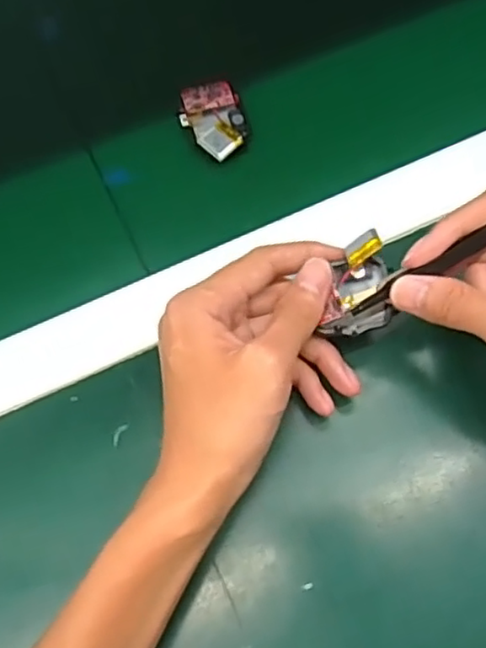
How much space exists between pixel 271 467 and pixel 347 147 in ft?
1.38

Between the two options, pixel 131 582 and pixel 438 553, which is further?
pixel 438 553

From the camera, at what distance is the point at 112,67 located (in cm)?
136.5

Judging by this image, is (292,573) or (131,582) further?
(292,573)

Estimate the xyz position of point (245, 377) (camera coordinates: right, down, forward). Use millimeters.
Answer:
(2, 25, 285)

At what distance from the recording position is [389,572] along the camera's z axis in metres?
0.32

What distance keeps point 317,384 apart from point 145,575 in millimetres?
128

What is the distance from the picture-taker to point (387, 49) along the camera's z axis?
23.94 inches

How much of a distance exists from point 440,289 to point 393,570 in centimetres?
14.9

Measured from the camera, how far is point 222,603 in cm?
32.2

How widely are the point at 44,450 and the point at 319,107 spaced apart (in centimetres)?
45.1

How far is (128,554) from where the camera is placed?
0.27 meters

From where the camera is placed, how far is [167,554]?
27.7 cm

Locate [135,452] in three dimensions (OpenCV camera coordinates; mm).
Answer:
(-58, 72, 358)

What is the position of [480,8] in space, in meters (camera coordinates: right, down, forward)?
(0.194, -0.252, 0.535)

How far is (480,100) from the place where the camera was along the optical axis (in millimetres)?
565

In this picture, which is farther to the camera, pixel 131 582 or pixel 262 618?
pixel 262 618

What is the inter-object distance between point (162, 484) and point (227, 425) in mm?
39

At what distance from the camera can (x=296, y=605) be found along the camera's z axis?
12.48 inches

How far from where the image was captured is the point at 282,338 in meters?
0.29

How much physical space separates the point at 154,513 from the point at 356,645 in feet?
0.43
